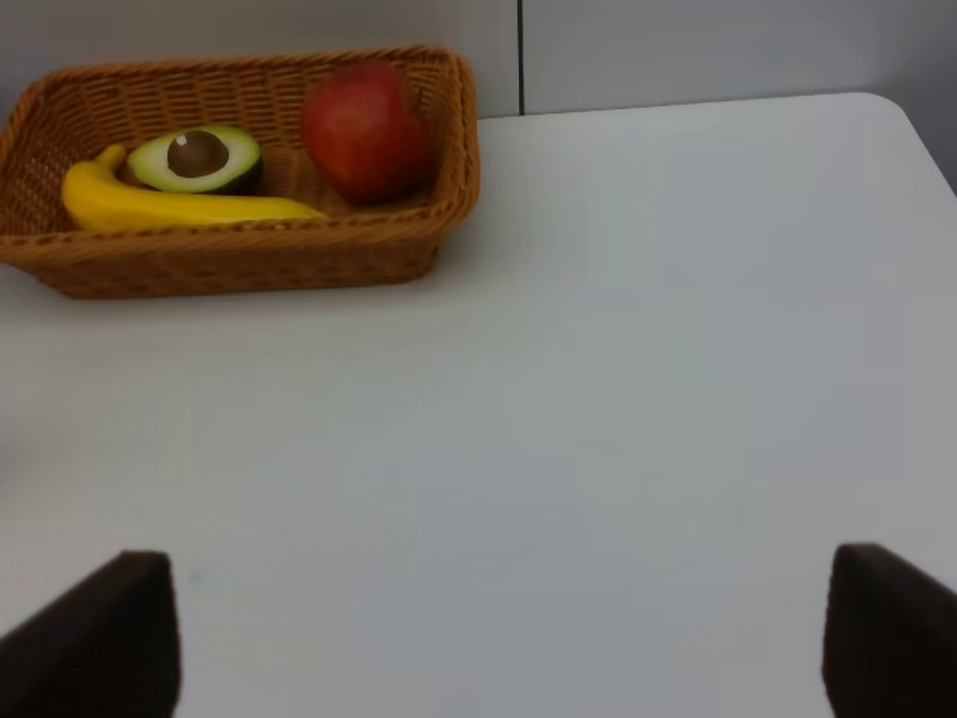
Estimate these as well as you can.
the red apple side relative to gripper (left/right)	Left
